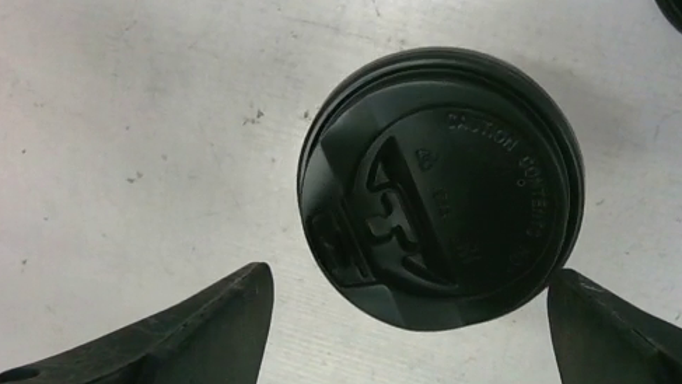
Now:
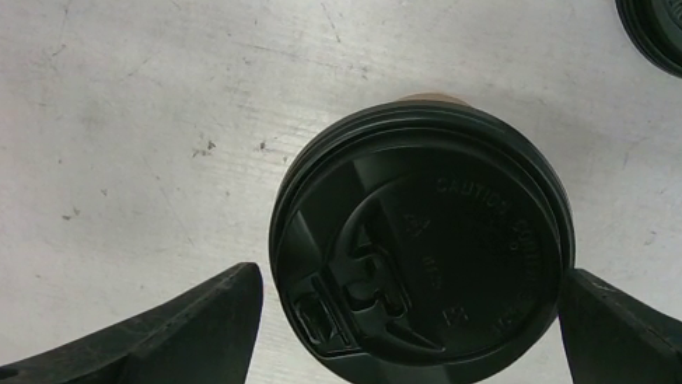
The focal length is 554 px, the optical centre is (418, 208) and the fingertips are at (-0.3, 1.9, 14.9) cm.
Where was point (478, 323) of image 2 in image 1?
[489, 261]
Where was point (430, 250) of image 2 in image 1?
[443, 186]
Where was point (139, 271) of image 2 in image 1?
[191, 233]
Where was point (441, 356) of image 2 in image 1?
[454, 293]
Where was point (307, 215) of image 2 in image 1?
[327, 148]
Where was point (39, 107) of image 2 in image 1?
[111, 77]
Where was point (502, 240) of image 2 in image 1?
[510, 177]
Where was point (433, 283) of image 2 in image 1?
[446, 220]
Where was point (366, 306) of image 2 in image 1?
[383, 241]
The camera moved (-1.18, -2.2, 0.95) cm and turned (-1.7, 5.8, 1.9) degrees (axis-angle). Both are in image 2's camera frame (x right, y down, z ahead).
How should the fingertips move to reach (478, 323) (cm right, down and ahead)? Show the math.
In image 1: (489, 261)
Lens distortion: small
Without the rotation = (489, 261) rotated by (1.7, -5.8, -1.9) degrees = (434, 243)
Parallax in y = 243 − 323 = -80 px
Pixels from centre = 243 − 208 = 35 px
Depth = (focal length × move down − pixels from centre × move ahead) / parallax = (554 × (-2.2) − 35 × 0.95) / (-80) = (-1218.8 − 33.25) / (-80) = -1252.05 / (-80) = 15.7 cm
Right of the camera = (x − centre x) × depth / focal length = (478 − 418) × 15.7 / 554 = 1.7 cm
Down from the camera = (y − centre y) × depth / focal length = (323 − 208) × 15.7 / 554 = 3.3 cm
From the fingertips = (right, down, depth) − fingertips = (1.7, 3.3, 15.7) − (-0.3, 1.9, 14.9) = (2.0, 1.4, 0.8) cm
Is that point where the fingertips would close? maybe
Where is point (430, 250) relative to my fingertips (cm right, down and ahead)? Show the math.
In image 1: (443, 186)
Lens distortion: small
Without the rotation = (443, 186) rotated by (1.7, -5.8, -1.9) degrees = (386, 170)
Parallax in y = 170 − 250 = -80 px
Pixels from centre = 170 − 208 = -38 px
Depth = (focal length × move down − pixels from centre × move ahead) / parallax = (554 × (-2.2) − (-38) × 0.95) / (-80) = (-1218.8 − (-36.1)) / (-80) = -1182.7 / (-80) = 14.8 cm
Right of the camera = (x − centre x) × depth / focal length = (430 − 418) × 14.8 / 554 = 0.3 cm
Down from the camera = (y − centre y) × depth / focal length = (250 − 208) × 14.8 / 554 = 1.1 cm
From the fingertips = (right, down, depth) − fingertips = (0.3, 1.1, 14.8) − (-0.3, 1.9, 14.9) = (0.6, -0.8, -0.1) cm
Is that point where the fingertips would close? yes
